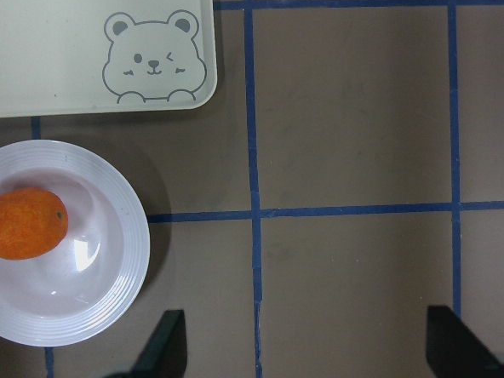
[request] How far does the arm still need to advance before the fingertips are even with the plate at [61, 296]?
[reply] 0.273 metres.
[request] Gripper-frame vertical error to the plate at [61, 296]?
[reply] Down: 0.112 metres.
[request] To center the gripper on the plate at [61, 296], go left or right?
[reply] Left.
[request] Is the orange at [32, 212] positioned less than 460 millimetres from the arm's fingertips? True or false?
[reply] True.
